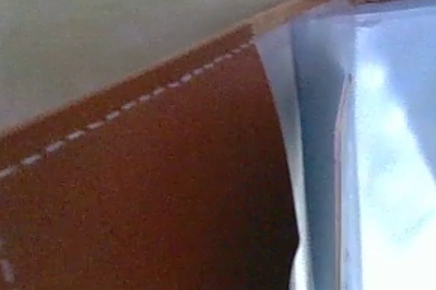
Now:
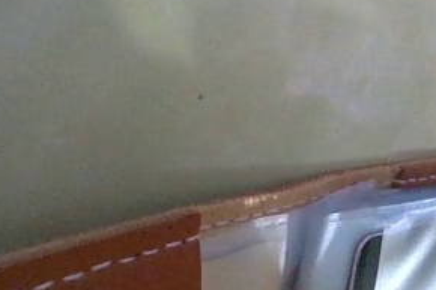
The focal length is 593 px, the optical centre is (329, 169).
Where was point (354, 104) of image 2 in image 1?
out of view
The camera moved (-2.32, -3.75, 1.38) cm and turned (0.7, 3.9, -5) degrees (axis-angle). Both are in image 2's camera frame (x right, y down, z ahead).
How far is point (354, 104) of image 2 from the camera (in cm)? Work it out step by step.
In image 1: out of view, so can't triangulate
Depth by eye ≈ 9.0 cm
